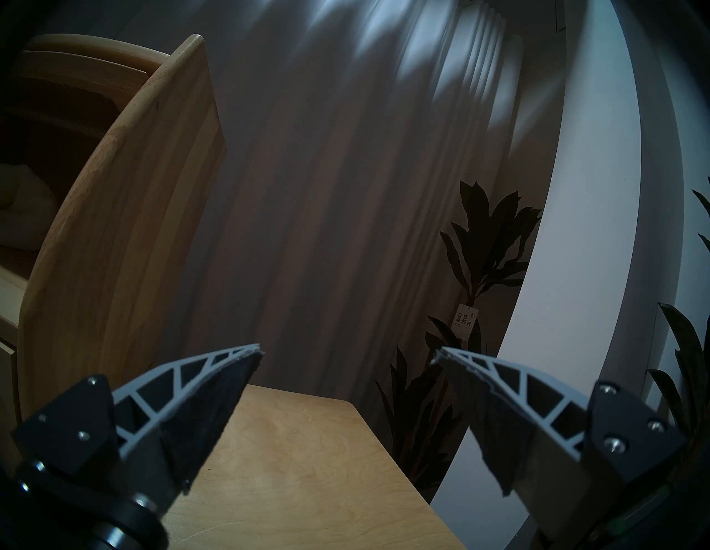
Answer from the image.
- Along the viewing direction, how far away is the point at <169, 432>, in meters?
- about 0.058 m
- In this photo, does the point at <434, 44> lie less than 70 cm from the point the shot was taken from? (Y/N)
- N
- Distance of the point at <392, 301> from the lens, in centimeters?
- about 123.8 cm
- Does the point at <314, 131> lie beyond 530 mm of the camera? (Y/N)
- Y
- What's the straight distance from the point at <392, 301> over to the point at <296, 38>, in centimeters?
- about 122.9 cm
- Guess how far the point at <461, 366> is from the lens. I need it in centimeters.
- about 8.8 cm
